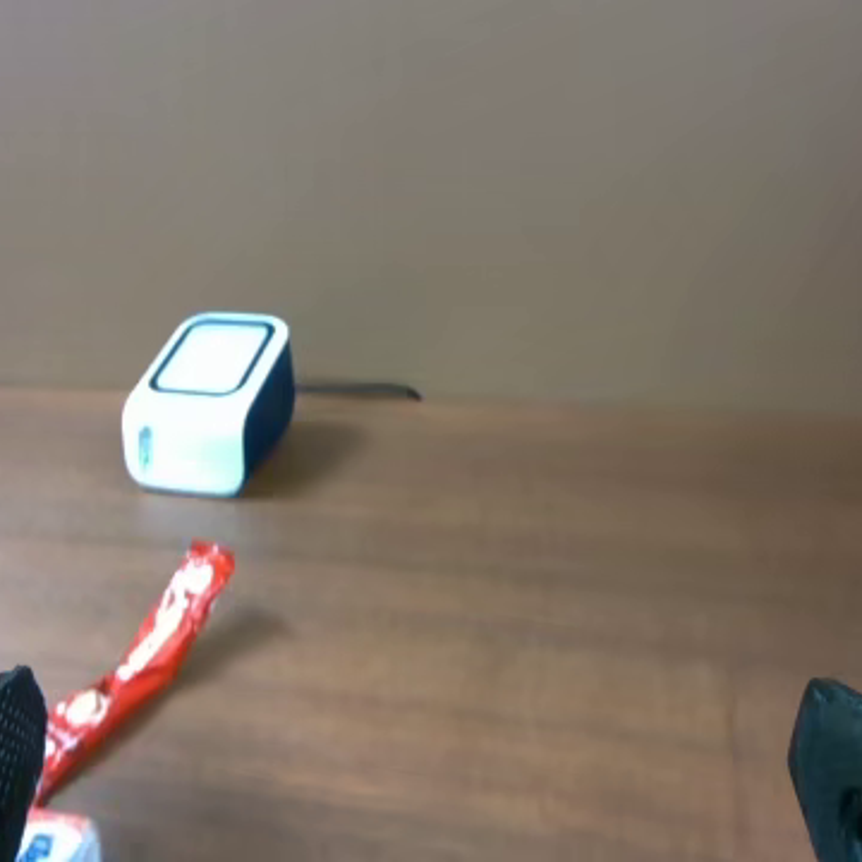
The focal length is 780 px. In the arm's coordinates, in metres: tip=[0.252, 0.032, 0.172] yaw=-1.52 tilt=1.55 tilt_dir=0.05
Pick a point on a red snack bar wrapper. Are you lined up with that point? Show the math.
Red snack bar wrapper: at (94, 709)
Where the gripper would land if it went straight down: below the picture
Gap right in the picture ≈ -0.144 m
Gap up in the picture ≈ 0.174 m
Picture right, in the arm's axes = (cos(yaw), sin(yaw)) = (cos(-1.52), sin(-1.52)) = (0.051, -0.999)
Picture up, in the arm's axes = (-sin(yaw), cos(yaw)) = (0.999, 0.051)
Move = gap right × picture right + gap up × picture up = -0.144 × (0.051, -0.999) + 0.174 × (0.999, 0.051) = (0.166, 0.153) m
New position = tip + move = (0.252, 0.032) + (0.166, 0.153) = (0.418, 0.185) m
Length of the move = √(0.166² + 0.153²) = 0.226 m
Lined up (within 0.02 m)? 0.226 ≥ 0.02, so no
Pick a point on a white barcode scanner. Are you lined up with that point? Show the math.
White barcode scanner: at (211, 398)
Where the gripper would land if it went straight down: below the picture
Gap right in the picture ≈ -0.141 m
Gap up in the picture ≈ 0.392 m
Picture right, in the arm's axes = (cos(yaw), sin(yaw)) = (cos(-1.52), sin(-1.52)) = (0.051, -0.999)
Picture up, in the arm's axes = (-sin(yaw), cos(yaw)) = (0.999, 0.051)
Move = gap right × picture right + gap up × picture up = -0.141 × (0.051, -0.999) + 0.392 × (0.999, 0.051) = (0.384, 0.161) m
New position = tip + move = (0.252, 0.032) + (0.384, 0.161) = (0.636, 0.193) m
Length of the move = √(0.384² + 0.161²) = 0.416 m
Lined up (within 0.02 m)? 0.416 ≥ 0.02, so no
